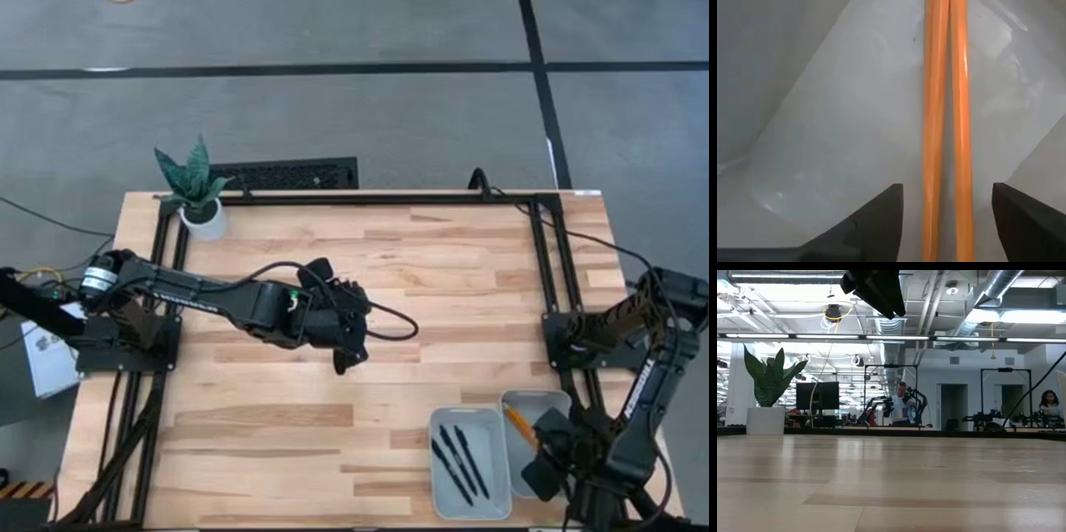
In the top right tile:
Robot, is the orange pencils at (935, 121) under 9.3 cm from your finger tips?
Yes
